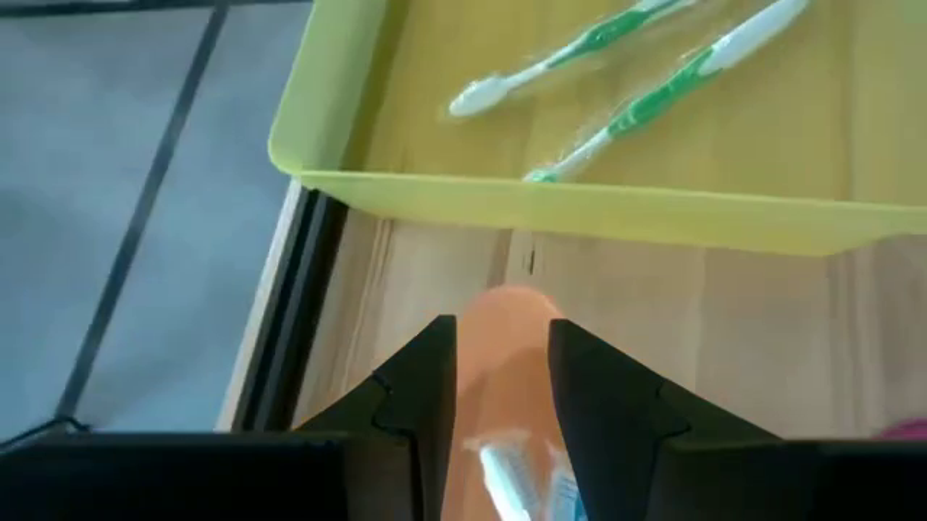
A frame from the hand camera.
### With pixel x increasing to the right, is the yellow bin seen at (777, 165)'s x-coordinate minus the image centre's x negative or positive?
positive

### If you stood opposite the camera facing the lens, which side is the toothbrush seen at (739, 44) on, right or left?
left

### Suppose a half-photo thumbnail must include the toothbrush seen at (739, 44). Which half, right or left, should it show?
right

